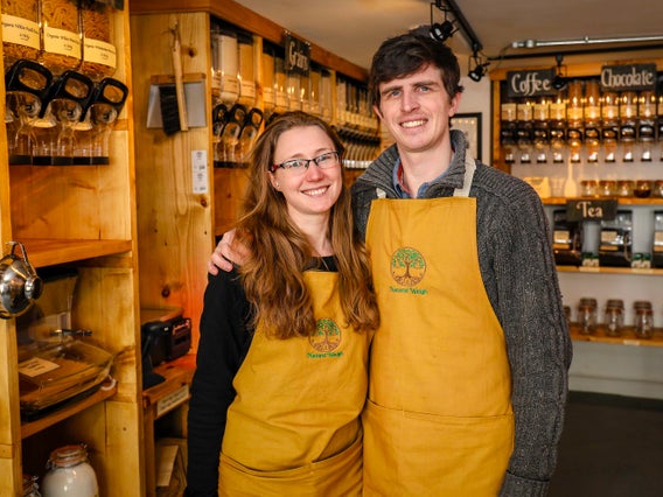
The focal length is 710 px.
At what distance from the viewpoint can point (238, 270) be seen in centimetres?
167

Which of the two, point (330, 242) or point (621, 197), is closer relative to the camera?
point (330, 242)

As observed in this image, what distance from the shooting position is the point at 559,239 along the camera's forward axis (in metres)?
4.95

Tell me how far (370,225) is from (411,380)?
16.4 inches

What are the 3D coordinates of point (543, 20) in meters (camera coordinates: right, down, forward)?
(1.09, -1.18, 3.60)

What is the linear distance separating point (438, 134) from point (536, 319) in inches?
20.1

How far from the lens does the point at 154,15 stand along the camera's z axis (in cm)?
302

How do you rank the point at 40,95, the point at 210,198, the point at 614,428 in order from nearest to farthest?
the point at 40,95, the point at 210,198, the point at 614,428

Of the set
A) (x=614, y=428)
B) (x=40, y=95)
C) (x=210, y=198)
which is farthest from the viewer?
(x=614, y=428)

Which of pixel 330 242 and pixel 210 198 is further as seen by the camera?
pixel 210 198

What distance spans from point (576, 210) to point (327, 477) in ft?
11.7

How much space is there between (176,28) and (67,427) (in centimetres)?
163

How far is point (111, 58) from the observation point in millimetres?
2183

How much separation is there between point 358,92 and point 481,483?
3.61 meters

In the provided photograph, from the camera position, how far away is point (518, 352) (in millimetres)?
1625

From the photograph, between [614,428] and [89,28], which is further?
[614,428]

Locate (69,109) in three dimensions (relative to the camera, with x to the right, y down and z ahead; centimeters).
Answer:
(-75, -40, 207)

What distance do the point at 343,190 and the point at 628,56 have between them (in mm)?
3667

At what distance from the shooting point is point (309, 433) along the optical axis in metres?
1.67

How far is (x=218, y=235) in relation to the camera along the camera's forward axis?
3263mm

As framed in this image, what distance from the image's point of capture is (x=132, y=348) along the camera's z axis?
2315mm

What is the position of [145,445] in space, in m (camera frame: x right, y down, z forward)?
(-0.66, 0.70, 2.55)

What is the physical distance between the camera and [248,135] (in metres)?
3.34
